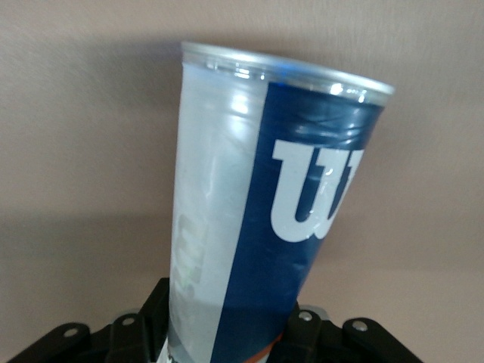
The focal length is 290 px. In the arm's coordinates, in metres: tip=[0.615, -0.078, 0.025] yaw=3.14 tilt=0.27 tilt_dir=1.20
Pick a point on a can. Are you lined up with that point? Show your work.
Can: pixel (274, 128)
Spot straight below the gripper: (231, 257)
Error right in the picture ≈ 0.026 m
Error up in the picture ≈ 0.099 m
Picture right, in the arm's axes = (cos(yaw), sin(yaw)) = (cos(3.14), sin(3.14)) = (-1.000, 0.002)
Picture up, in the arm's axes = (-sin(yaw), cos(yaw)) = (-0.002, -1.000)
Move = error right × picture right + error up × picture up = 0.026 × (-1.000, 0.002) + 0.099 × (-0.002, -1.000) = (-0.026, -0.099) m
Target = tip + move = (0.615, -0.078) + (-0.026, -0.099) = (0.589, -0.177) m
Length of the move = √((-0.026)² + (-0.099)²) = 0.102 m
Lined up (within 0.02 m)? 0.102 ≥ 0.02, so no
